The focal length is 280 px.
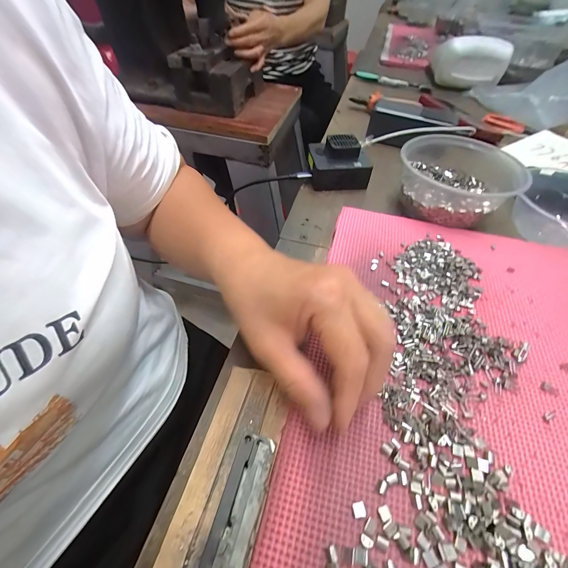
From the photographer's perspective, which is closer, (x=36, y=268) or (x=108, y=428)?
(x=36, y=268)

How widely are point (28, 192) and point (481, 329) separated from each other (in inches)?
13.13

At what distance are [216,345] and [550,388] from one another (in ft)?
1.253

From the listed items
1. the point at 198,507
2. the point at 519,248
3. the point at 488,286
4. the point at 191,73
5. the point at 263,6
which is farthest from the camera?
the point at 263,6

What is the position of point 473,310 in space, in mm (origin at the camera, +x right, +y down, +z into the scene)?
(169, 24, 254)

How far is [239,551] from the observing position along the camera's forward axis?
14.1cm

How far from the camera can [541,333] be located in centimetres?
24.6

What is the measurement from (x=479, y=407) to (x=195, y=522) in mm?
203

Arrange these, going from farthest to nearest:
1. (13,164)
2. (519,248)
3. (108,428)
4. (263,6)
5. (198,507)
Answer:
1. (263,6)
2. (519,248)
3. (108,428)
4. (198,507)
5. (13,164)

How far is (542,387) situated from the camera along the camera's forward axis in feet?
0.703

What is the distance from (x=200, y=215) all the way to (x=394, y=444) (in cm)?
23.2

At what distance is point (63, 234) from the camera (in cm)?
17.2

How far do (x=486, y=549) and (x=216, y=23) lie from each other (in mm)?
841

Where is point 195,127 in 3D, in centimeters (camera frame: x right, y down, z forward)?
(-19.3, -34.2, 62.2)

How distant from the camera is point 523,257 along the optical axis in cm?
30.4

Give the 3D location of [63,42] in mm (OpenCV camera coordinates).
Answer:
(-130, -143, 169)

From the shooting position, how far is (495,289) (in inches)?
10.69

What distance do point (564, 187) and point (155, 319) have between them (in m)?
0.559

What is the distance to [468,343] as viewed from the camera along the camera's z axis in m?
0.230

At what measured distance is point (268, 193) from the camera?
66.1 cm

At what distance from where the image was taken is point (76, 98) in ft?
0.582

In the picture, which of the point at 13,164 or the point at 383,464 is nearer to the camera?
the point at 13,164

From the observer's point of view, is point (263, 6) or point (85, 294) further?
point (263, 6)
